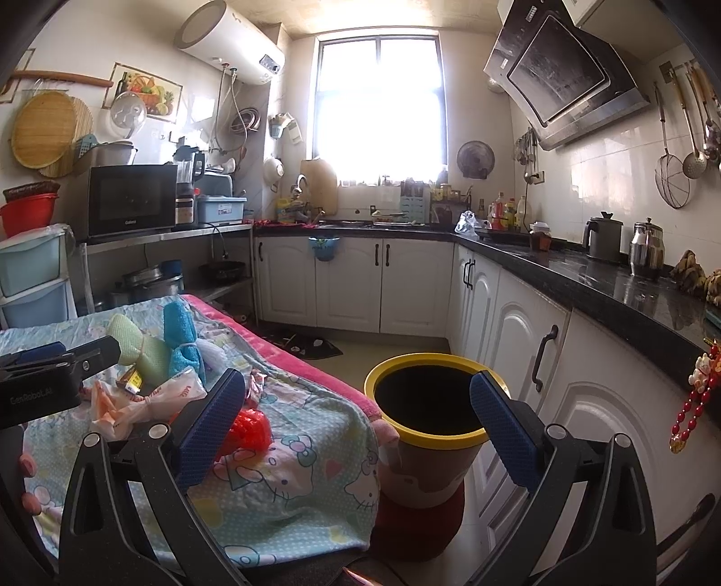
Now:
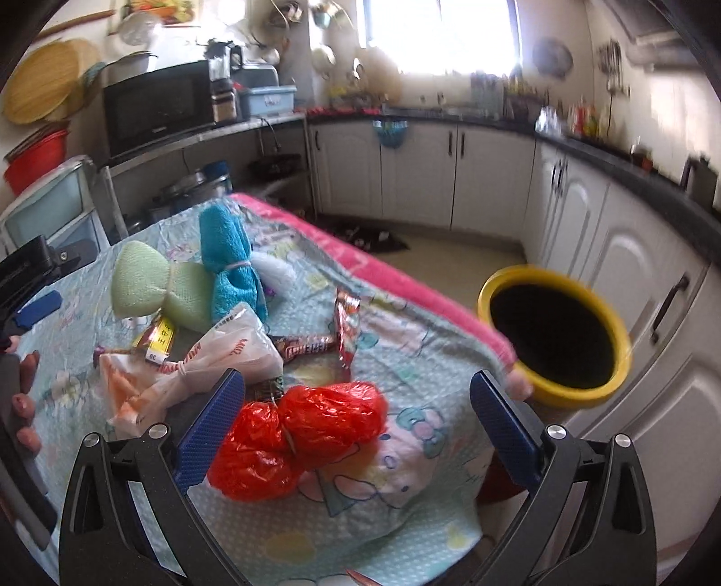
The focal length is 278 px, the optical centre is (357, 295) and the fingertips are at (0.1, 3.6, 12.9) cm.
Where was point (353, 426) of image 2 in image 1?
[245, 428]
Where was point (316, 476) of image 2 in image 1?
[226, 466]
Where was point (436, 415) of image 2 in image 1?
[307, 439]
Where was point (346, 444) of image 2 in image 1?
[240, 437]
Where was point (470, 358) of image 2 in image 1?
[338, 409]
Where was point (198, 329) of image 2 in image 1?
[156, 383]
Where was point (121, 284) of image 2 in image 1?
[112, 339]
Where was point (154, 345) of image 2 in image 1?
[130, 382]
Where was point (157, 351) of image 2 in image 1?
[133, 386]
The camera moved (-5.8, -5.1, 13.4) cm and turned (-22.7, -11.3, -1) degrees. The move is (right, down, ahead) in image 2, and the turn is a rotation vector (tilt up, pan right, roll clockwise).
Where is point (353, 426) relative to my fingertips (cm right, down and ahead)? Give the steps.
In image 1: (245, 428)
Lens distortion: too large to triangulate
Depth by eye ~ 14.8 cm
Right of the camera ~ -0.3 cm
Down from the camera ~ 7.5 cm
From the fingertips = (right, down, depth) - fingertips = (-0.3, 7.5, 14.8) - (0.1, 3.6, 12.9) = (-0.4, 3.9, 1.9) cm
Would closing now pinch that exact spot? no
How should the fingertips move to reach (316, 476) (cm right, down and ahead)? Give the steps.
In image 1: (226, 466)
Lens distortion: too large to triangulate
Depth by eye ~ 15.5 cm
Right of the camera ~ -2.8 cm
Down from the camera ~ 12.1 cm
From the fingertips = (right, down, depth) - fingertips = (-2.8, 12.1, 15.5) - (0.1, 3.6, 12.9) = (-2.9, 8.5, 2.6) cm
Would closing now pinch that exact spot? no
